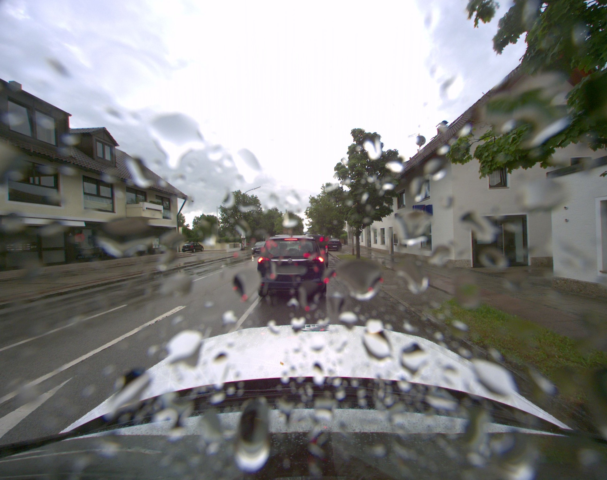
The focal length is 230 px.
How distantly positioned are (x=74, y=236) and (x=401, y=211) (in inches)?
847

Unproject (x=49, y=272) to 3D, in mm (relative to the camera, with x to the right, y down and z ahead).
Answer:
(-12850, 1668, 11282)

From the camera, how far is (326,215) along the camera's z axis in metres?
41.0

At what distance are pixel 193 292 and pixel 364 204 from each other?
10.6 metres

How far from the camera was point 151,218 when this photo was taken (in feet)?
62.7

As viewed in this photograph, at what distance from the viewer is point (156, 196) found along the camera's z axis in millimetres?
21598

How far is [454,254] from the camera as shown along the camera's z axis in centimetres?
1050

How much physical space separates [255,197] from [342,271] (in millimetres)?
36152

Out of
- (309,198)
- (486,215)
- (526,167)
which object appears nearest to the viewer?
(526,167)

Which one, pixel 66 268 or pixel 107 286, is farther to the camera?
pixel 66 268

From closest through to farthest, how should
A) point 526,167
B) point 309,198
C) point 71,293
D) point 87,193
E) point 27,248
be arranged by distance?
point 526,167
point 71,293
point 27,248
point 87,193
point 309,198

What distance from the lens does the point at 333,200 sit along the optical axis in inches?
625

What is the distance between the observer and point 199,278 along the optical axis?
948cm

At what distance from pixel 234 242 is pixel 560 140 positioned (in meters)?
36.9

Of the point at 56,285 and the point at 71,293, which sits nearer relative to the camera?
the point at 71,293

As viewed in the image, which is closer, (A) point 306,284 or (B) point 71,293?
(A) point 306,284

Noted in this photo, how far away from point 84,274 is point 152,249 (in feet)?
29.6

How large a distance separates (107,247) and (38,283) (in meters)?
18.7

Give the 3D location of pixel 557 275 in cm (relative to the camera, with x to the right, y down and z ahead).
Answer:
(656, 95, 597)

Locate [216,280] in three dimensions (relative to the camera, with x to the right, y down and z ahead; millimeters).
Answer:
(-3492, 1584, 8741)

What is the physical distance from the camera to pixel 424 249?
44.0 feet

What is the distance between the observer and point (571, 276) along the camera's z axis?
5.65 m

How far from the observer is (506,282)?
6.89m
